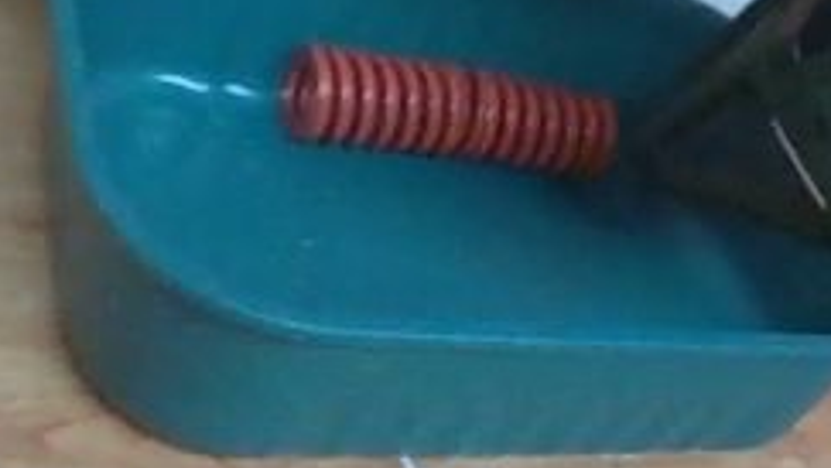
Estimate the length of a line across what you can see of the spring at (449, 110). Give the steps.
Real span ≈ 2.9 cm
Opposite edges: (443, 157), (455, 65)
Span in pixels = √((455 - 443)² + (157 - 65)²) = 93 px
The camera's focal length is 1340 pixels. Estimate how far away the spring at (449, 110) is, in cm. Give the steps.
Distance = focal length · real span / span in pixels = 1340 · 2.9 / 93 = 41.8 cm
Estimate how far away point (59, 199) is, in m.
0.293
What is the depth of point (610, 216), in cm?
45.2
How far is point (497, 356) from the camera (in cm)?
30.2
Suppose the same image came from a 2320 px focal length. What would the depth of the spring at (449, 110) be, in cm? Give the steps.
Distance = focal length · real span / span in pixels = 2320 · 2.9 / 93 = 72.3 cm
